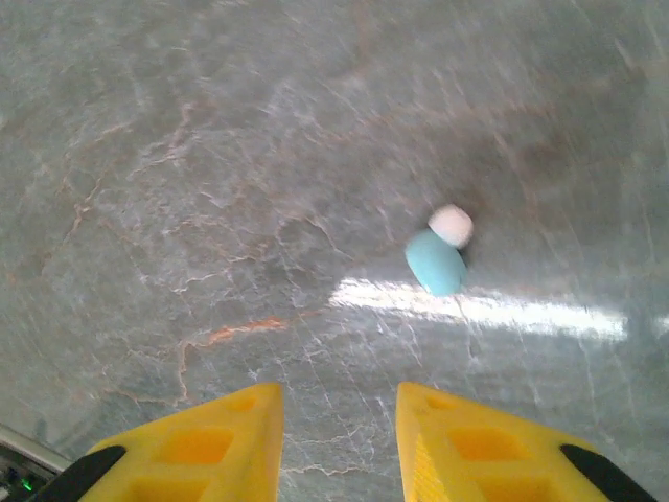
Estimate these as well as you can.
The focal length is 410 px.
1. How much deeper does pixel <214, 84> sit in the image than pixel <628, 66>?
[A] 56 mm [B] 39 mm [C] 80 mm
A
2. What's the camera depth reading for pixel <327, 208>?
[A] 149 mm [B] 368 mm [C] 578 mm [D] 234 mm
A
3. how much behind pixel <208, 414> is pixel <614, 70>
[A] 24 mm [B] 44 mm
A
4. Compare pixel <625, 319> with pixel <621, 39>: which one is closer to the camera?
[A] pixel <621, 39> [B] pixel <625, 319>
A
